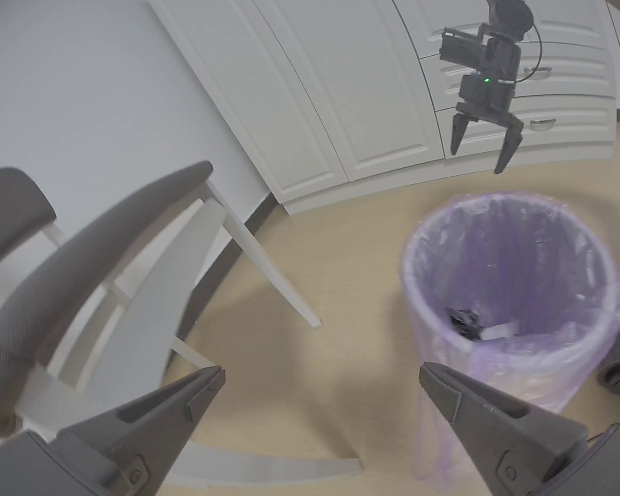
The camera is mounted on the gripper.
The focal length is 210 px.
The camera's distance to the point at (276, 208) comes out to 135.3 centimetres.
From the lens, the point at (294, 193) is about 103.5 centimetres away.
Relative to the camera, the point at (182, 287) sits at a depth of 19.1 centimetres.
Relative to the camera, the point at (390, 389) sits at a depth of 32.4 centimetres.
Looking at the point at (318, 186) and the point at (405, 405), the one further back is the point at (318, 186).
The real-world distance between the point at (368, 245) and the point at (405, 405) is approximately 46.8 centimetres.
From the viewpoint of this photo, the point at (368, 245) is 66.5 centimetres away.
